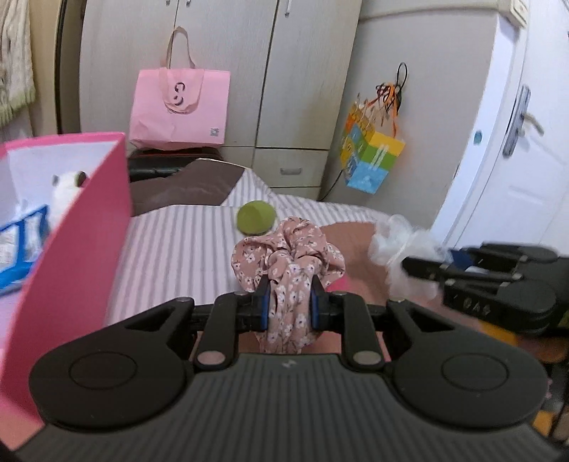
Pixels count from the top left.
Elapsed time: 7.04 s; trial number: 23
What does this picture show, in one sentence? Black gripper parts are in front of a table with crumpled items and an open box on it, with bags hanging in the background.
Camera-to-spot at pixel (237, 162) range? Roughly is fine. approx. 101 centimetres
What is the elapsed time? 7.04 s
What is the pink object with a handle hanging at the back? A bag
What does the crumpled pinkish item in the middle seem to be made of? Fabric
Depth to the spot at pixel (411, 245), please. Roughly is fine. approx. 22 centimetres
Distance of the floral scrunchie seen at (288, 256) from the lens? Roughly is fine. approx. 15 centimetres
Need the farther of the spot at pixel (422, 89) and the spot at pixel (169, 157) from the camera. the spot at pixel (169, 157)
